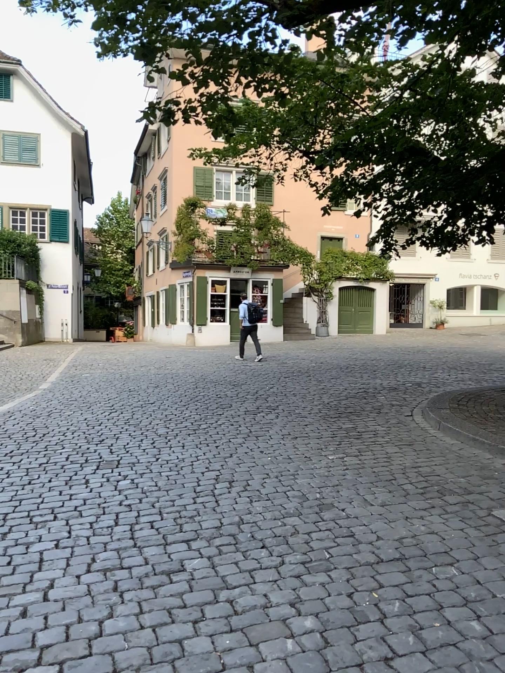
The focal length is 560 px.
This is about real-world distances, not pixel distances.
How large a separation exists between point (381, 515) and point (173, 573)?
58.0 inches

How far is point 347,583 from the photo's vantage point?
9.23 feet

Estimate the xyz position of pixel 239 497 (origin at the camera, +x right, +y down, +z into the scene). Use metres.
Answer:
(-0.10, 1.18, 4.07)

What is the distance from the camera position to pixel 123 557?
10.3ft

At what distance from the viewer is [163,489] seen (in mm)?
4250

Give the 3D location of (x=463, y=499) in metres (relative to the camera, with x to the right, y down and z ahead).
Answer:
(1.48, 1.17, 3.95)

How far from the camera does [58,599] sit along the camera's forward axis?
270 cm

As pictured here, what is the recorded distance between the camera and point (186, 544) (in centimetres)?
330

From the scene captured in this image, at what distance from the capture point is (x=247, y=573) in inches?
115

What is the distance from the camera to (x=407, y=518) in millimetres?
3643

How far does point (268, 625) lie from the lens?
2459 millimetres

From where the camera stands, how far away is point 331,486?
4.25 metres

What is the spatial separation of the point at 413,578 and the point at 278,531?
891 mm

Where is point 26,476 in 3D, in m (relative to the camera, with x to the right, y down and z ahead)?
(-1.84, 1.15, 4.53)
